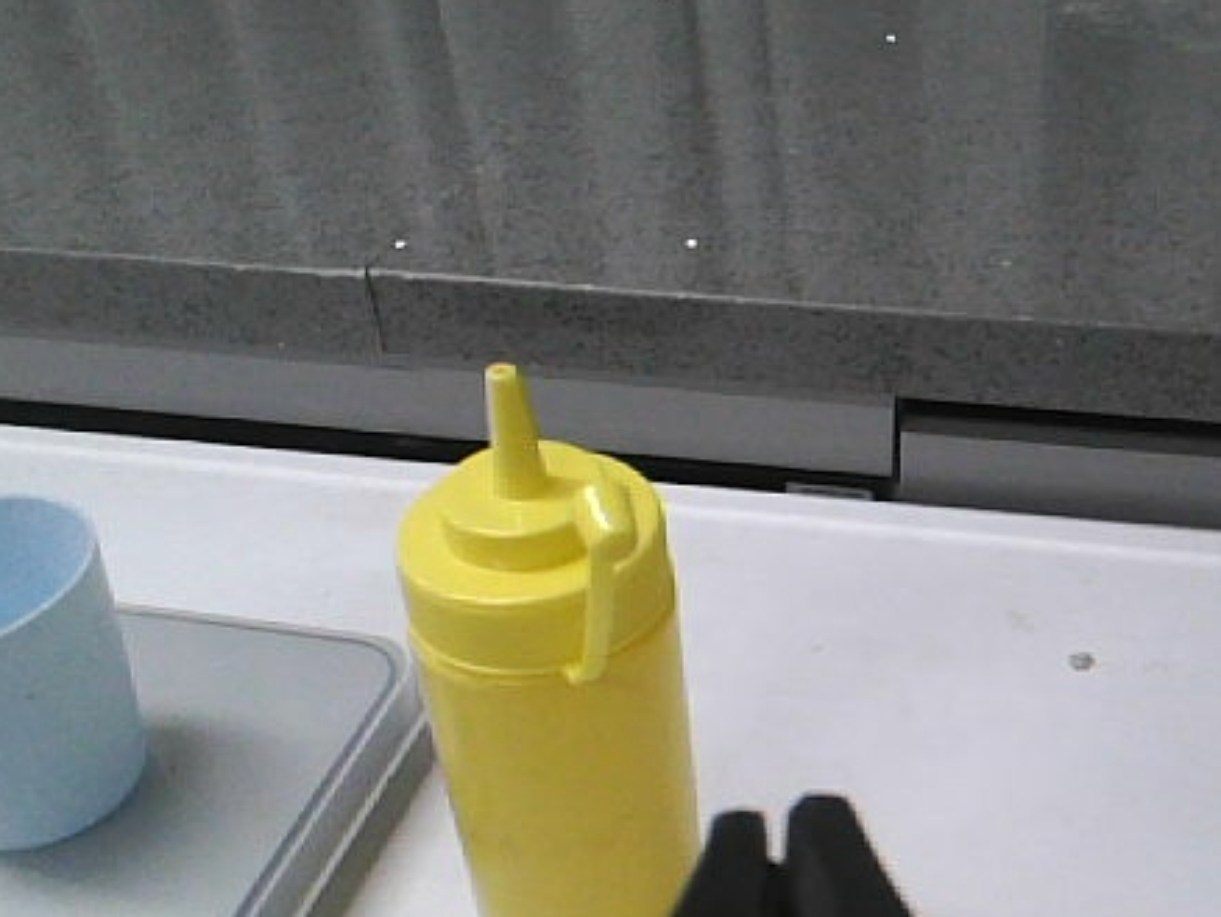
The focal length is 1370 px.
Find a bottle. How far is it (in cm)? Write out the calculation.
Location: (539, 581)
Edge pixels: (434, 723), (682, 685)
Apparent size = sqrt((682 - 434)**2 + (723 - 685)**2) = 251 px
Physical size ~ 5.7 cm
Distance from the camera = focal length * physical size / apparent size = 1370 * 5.7 / 251 = 31.1 cm
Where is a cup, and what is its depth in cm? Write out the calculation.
Location: (18, 703)
Edge pixels: (22, 497), (22, 848)
Apparent size = 848 - 497 = 351 px
Physical size ~ 10.0 cm
Distance from the camera = focal length * physical size / apparent size = 1370 * 10.0 / 351 = 39.0 cm
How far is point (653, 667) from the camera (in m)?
0.313
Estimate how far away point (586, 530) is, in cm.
28.7
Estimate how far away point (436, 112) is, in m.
0.732
